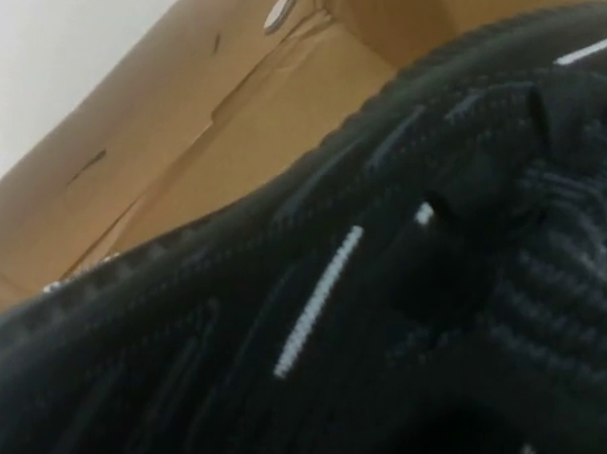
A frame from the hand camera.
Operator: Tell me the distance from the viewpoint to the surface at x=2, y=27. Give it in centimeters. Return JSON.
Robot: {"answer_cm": 40.4}
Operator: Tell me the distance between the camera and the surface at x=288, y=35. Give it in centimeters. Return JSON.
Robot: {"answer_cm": 38.7}
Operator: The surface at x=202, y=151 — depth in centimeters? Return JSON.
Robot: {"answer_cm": 38.6}
